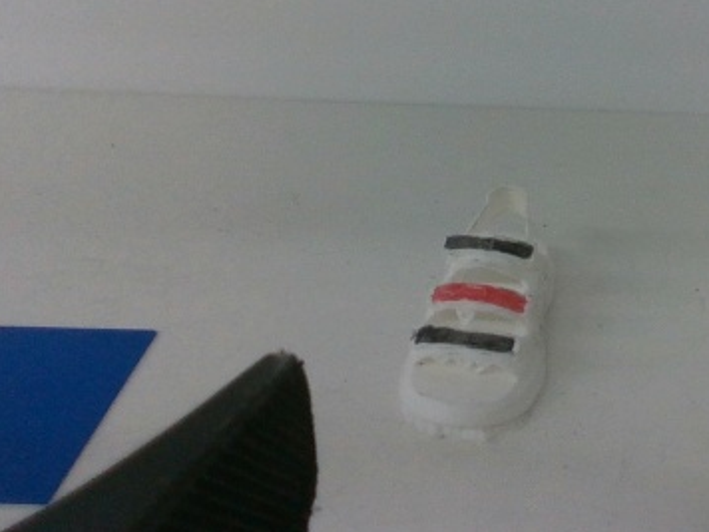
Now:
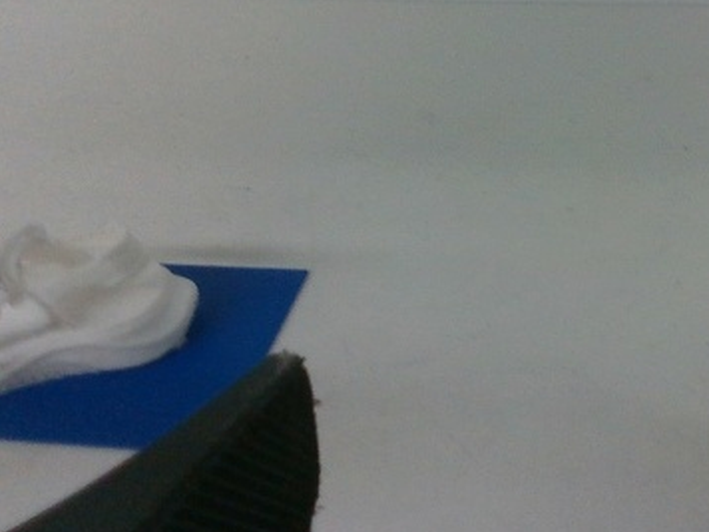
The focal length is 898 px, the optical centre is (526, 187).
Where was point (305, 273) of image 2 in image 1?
[154, 334]
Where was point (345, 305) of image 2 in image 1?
[195, 363]
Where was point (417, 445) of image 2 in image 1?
hidden
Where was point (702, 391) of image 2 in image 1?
[550, 431]
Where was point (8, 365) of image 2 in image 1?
out of view
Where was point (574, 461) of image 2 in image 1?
[422, 496]
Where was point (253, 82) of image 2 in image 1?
[117, 167]
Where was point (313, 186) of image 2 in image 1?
[171, 257]
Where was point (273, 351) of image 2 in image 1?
[114, 405]
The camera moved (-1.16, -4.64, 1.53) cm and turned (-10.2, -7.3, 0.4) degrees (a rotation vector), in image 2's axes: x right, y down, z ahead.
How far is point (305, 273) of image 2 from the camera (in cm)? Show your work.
Match in image 1: (154, 334)
Lens distortion: small
With the camera's turn undone = (154, 334) rotated by (10.2, 7.3, -0.4) degrees = (286, 172)
Shift in y = 172 - 273 = -101 px
Pixels from centre = 172 - 187 = -15 px
Depth = (focal length × move down - pixels from centre × move ahead) / shift = (898 × (-4.64) - (-15) × 1.53) / (-101) = (-4166.72 - (-22.95)) / (-101) = -4143.77 / (-101) = 41.0 cm
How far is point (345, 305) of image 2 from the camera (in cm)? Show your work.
Match in image 1: (195, 363)
Lens distortion: small
With the camera's turn undone = (195, 363) rotated by (10.2, 7.3, -0.4) degrees = (325, 199)
Shift in y = 199 - 305 = -106 px
Pixels from centre = 199 - 187 = 12 px
Depth = (focal length × move down - pixels from centre × move ahead) / shift = (898 × (-4.64) - 12 × 1.53) / (-106) = (-4166.72 - 18.36) / (-106) = -4185.08 / (-106) = 39.5 cm
